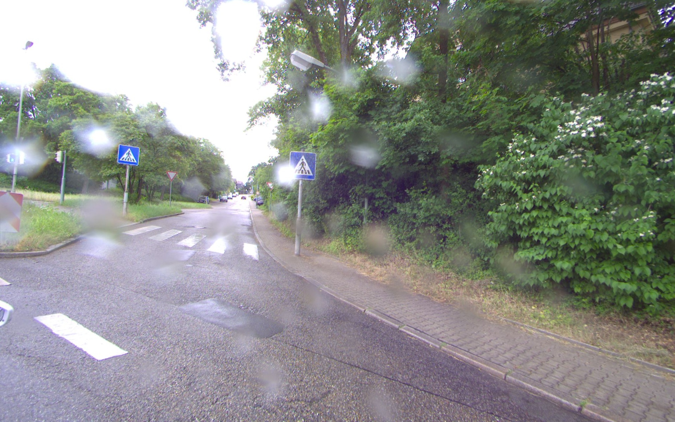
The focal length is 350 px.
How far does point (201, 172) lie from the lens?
70460 millimetres

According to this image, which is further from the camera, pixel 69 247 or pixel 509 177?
pixel 69 247

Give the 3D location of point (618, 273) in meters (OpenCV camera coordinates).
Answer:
(4.21, 0.77, 5.23)

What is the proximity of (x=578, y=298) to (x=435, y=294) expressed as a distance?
2378mm

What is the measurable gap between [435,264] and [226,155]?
2804 inches

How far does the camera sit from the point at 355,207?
35.9ft

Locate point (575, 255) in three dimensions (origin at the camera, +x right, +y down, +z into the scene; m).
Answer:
(3.76, 0.54, 5.53)

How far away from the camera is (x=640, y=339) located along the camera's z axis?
486cm

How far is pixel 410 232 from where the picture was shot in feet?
31.4

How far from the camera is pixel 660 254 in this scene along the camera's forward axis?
5091mm

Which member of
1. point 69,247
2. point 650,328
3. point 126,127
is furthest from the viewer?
point 126,127

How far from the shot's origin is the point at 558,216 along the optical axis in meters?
5.72

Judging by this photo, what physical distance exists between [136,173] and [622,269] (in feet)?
76.2

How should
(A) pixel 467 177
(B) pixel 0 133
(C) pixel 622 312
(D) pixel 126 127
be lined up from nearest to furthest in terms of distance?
(C) pixel 622 312 → (A) pixel 467 177 → (D) pixel 126 127 → (B) pixel 0 133

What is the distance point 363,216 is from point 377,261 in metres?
1.96

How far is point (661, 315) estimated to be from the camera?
497cm

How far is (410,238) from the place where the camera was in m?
9.78

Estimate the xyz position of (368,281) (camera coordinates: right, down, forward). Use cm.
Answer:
(67, 135, 796)

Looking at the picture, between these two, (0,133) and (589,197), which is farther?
(0,133)

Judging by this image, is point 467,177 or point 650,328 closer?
point 650,328

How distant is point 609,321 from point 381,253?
18.5 ft

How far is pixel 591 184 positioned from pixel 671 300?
192 centimetres

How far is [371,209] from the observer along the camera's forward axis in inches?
441
